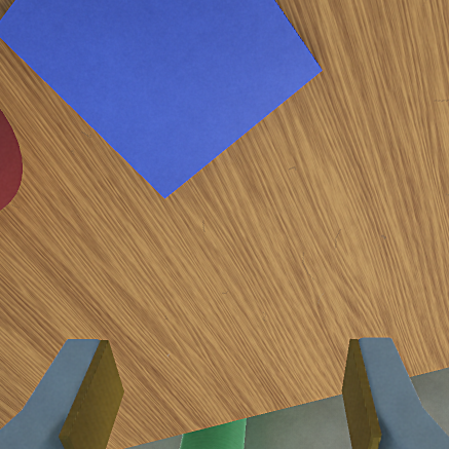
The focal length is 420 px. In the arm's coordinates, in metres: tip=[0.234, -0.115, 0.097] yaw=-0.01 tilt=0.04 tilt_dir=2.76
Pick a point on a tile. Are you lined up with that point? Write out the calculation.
Tile: pixel (161, 64)
Spot straight below the gripper: (257, 178)
Offset right in the picture: about -0.043 m
Offset up in the picture: about 0.059 m
Picture right, in the arm's axes = (cos(yaw), sin(yaw)) = (cos(-0.01), sin(-0.01)) = (1.000, -0.010)
Picture up, in the arm's axes = (-sin(yaw), cos(yaw)) = (0.010, 1.000)
Move = offset right * picture right + offset up * picture up = -0.043 * (1.000, -0.010) + 0.059 * (0.010, 1.000) = (-0.042, 0.059) m
New position = tip + move = (0.234, -0.115) + (-0.042, 0.059) = (0.192, -0.056) m
Length of the move = sqrt((-0.042)^2 + 0.059^2) = 0.072 m
Lined up (within 0.02 m)? 0.072 >= 0.02, so no
